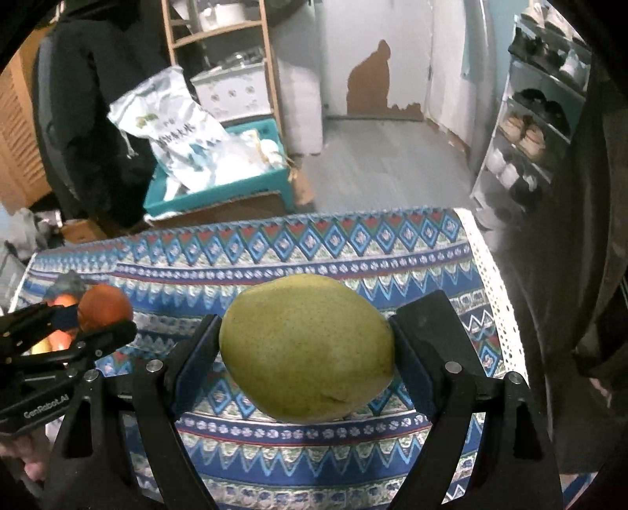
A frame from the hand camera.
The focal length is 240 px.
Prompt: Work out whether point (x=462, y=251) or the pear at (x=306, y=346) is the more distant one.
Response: I'd go with point (x=462, y=251).

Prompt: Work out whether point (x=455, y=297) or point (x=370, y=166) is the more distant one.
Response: I'd go with point (x=370, y=166).

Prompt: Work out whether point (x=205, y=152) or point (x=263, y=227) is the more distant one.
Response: I'd go with point (x=205, y=152).

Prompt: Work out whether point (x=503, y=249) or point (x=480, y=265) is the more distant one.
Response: I'd go with point (x=503, y=249).

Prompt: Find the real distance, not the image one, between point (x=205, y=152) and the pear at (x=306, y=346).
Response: Around 57.6 cm, point to point.

